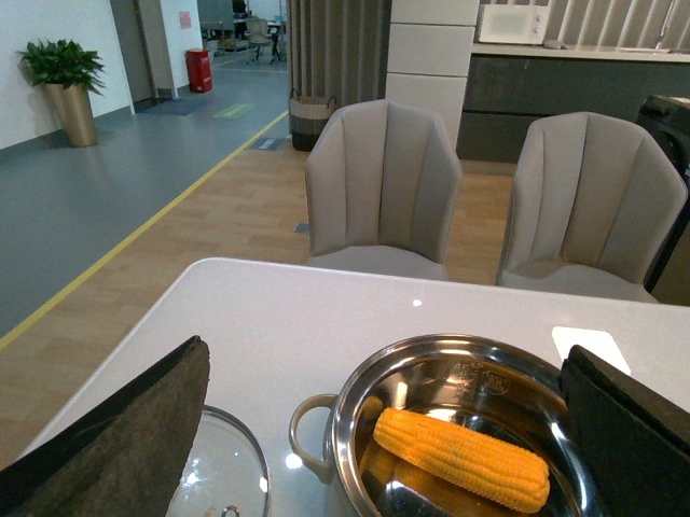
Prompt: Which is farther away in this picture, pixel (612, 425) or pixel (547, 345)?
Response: pixel (547, 345)

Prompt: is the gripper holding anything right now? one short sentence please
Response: no, the gripper's jaws are apart with nothing held between them.

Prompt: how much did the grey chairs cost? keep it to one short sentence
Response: i can't tell what the chairs cost from a photo.

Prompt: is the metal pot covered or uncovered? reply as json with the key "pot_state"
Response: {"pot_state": "uncovered"}

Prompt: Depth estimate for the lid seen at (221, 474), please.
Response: 18.0 inches

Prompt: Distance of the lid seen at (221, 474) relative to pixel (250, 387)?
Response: 5.1 inches

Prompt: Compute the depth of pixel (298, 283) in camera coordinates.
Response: 30.9 inches

